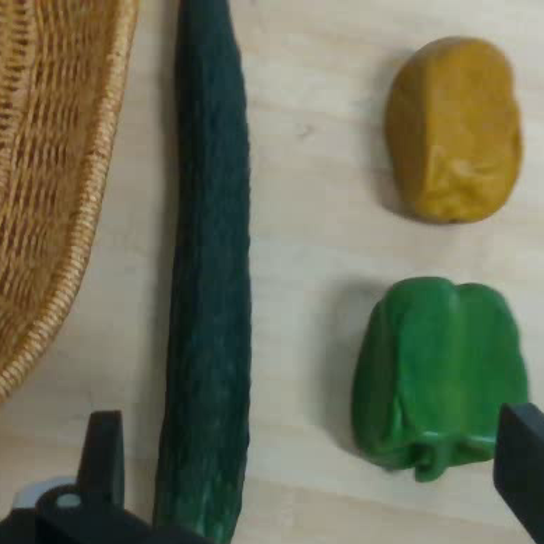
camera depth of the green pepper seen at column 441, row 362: 356 mm
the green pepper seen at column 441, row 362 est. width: 74 mm
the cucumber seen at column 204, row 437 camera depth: 355 mm
